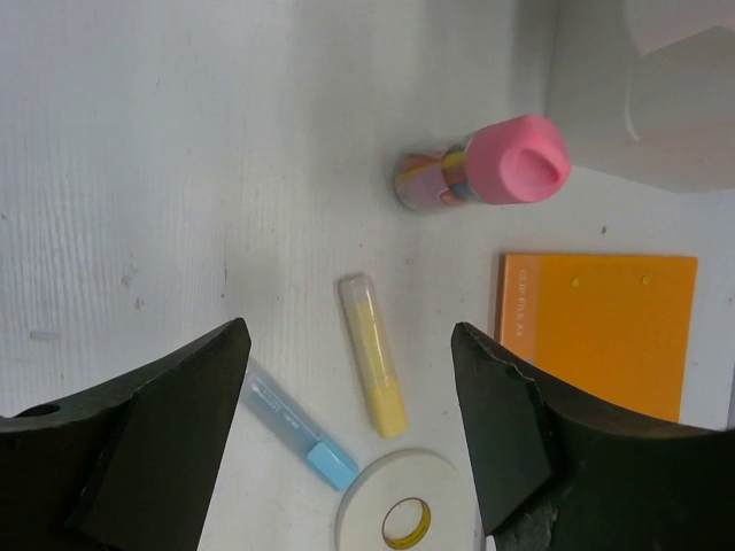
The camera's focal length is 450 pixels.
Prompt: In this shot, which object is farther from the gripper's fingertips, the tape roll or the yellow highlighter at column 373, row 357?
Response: tape roll

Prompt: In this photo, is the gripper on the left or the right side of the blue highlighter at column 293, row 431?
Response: right

